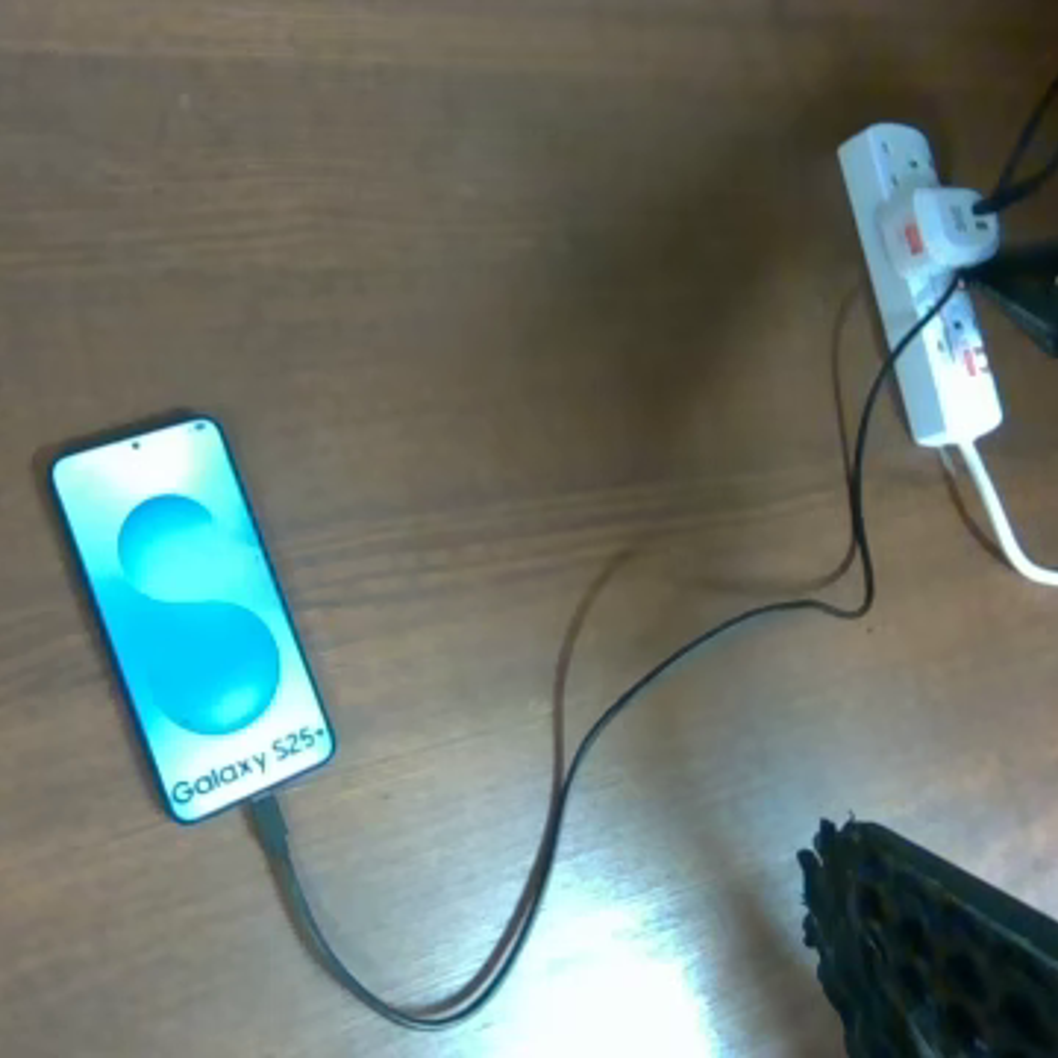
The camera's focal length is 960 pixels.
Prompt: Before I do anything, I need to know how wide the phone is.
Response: 75 millimetres

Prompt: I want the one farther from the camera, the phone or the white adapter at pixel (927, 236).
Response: The white adapter

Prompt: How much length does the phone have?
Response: 158 millimetres

